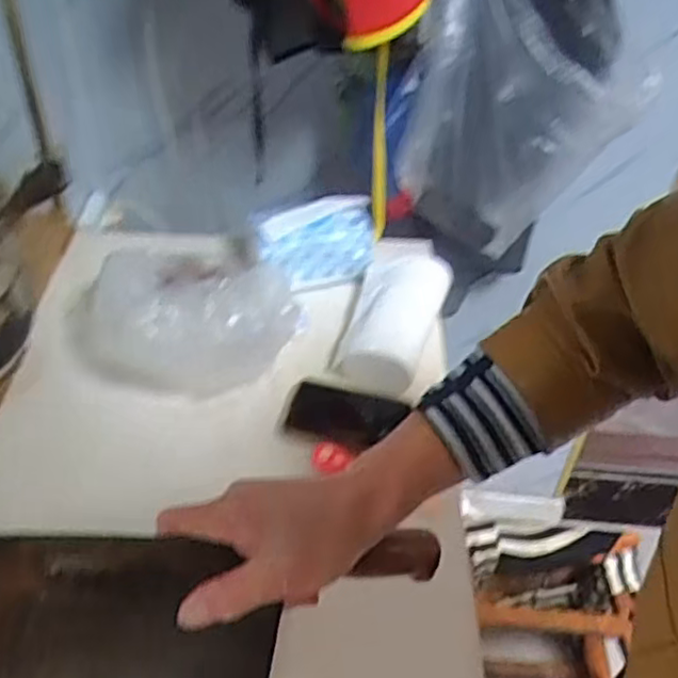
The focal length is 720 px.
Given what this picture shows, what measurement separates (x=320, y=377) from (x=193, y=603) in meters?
0.390

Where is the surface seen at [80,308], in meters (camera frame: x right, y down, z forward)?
(-0.271, -0.032, 0.755)

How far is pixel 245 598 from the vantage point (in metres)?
0.387

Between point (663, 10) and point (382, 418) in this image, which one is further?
point (382, 418)

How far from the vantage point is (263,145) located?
1089 millimetres

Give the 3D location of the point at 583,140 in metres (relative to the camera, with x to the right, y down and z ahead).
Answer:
(0.283, -0.230, 0.835)

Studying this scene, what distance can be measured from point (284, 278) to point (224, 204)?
1.508ft

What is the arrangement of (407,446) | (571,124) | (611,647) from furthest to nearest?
(611,647)
(571,124)
(407,446)

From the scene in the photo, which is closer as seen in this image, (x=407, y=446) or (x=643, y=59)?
(x=407, y=446)

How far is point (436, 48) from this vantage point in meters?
0.795

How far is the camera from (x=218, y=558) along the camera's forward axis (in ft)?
1.273

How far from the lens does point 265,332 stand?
2.268ft

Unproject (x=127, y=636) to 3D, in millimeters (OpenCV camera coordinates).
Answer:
(-109, 153, 371)

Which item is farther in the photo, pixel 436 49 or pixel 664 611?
pixel 436 49

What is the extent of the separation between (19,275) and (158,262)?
154 millimetres

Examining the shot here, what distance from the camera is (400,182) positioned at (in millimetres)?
928

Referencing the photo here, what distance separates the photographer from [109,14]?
79.7 cm

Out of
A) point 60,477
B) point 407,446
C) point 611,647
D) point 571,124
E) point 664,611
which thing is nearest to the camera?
point 664,611

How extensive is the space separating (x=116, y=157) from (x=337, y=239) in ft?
1.539

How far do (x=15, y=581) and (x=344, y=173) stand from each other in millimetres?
813

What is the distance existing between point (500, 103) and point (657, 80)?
0.175 m

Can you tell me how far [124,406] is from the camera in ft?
2.414

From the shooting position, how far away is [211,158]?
3.661 ft
